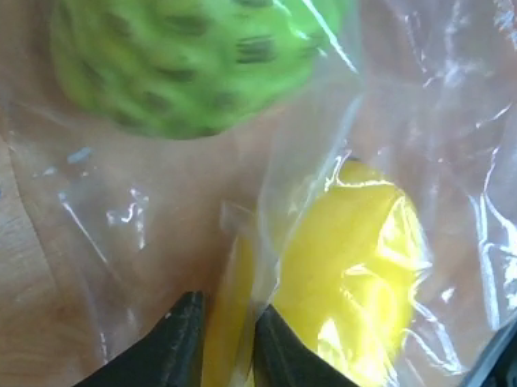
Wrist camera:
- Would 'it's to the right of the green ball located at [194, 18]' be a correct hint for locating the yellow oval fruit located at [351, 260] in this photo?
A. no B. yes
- B
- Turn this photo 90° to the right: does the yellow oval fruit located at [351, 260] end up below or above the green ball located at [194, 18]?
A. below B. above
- A
